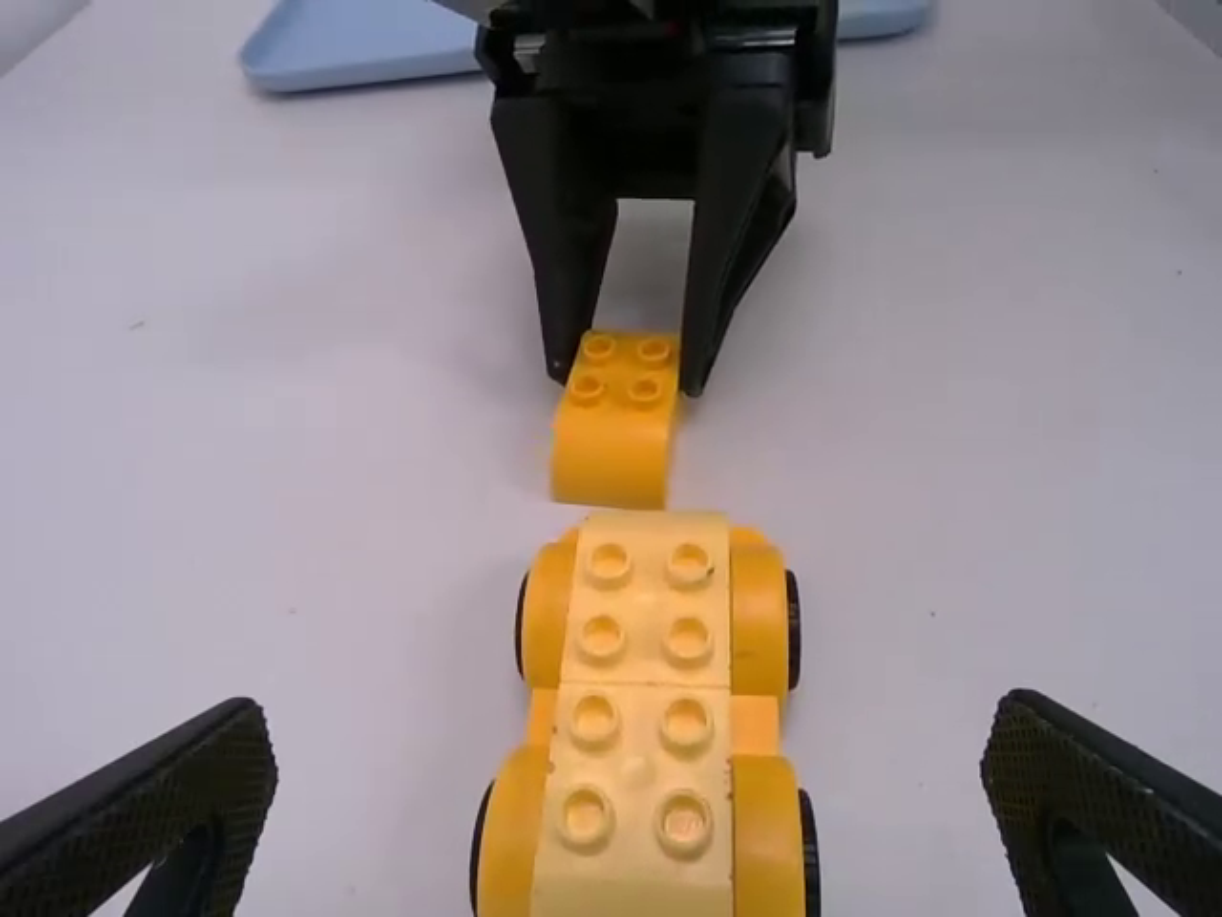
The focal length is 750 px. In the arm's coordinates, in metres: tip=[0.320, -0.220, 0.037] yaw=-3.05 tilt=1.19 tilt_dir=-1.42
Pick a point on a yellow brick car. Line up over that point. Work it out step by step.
Yellow brick car: at (646, 801)
Spot straight below the gripper: (664, 818)
Offset right in the picture ≈ -0.003 m
Offset up in the picture ≈ 0.002 m
Picture right, in the arm's axes = (cos(yaw), sin(yaw)) = (cos(-3.05), sin(-3.05)) = (-0.996, -0.091)
Picture up, in the arm's axes = (-sin(yaw), cos(yaw)) = (0.091, -0.996)
Move = offset right × picture right + offset up × picture up = -0.003 × (-0.996, -0.091) + 0.002 × (0.091, -0.996) = (0.003, -0.002) m
Target = tip + move = (0.320, -0.220) + (0.003, -0.002) = (0.323, -0.222) m
Length of the move = √(0.003² + (-0.002)²) = 0.004 m
Lined up to begin with (within 0.02 m)? 0.004 < 0.02, so yes
